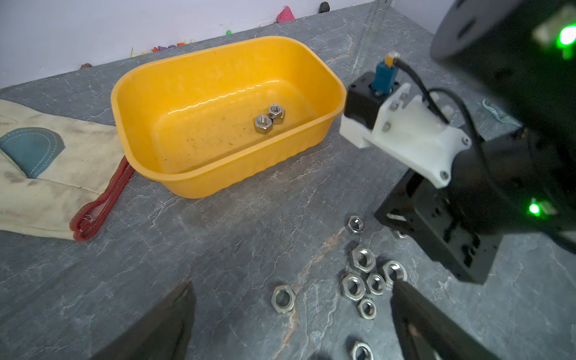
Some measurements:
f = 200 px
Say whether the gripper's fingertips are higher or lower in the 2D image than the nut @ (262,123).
Lower

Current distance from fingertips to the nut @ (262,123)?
Approx. 0.23m

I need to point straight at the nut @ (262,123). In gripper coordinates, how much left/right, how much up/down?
0.04m to the left; 0.02m up

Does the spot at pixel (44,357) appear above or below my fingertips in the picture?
Below

